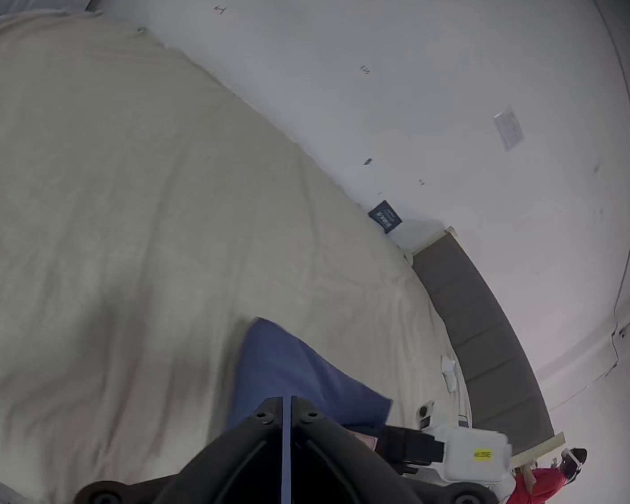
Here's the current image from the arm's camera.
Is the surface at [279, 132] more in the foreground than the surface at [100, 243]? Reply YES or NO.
NO.
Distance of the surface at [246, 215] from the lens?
0.362 metres.
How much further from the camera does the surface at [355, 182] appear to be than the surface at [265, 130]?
0.486 metres.
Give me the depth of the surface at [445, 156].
1.176 metres.
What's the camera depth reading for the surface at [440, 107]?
1.028 metres.
